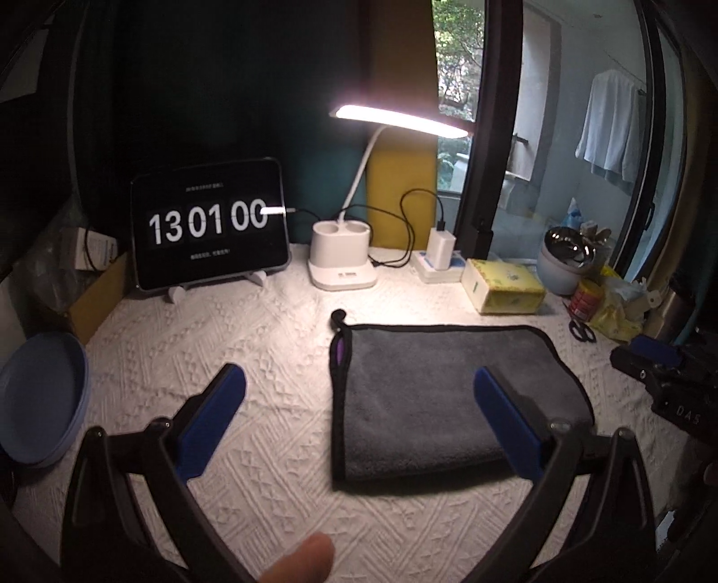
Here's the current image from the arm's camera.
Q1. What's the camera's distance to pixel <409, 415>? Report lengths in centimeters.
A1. 23.1 centimeters.

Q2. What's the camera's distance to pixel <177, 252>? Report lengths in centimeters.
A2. 34.0 centimeters.

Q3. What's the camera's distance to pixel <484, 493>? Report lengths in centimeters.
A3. 17.1 centimeters.

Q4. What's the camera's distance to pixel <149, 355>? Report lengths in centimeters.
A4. 25.0 centimeters.

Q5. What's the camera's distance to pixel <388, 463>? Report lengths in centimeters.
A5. 18.2 centimeters.

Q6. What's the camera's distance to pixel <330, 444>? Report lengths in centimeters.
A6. 21.3 centimeters.

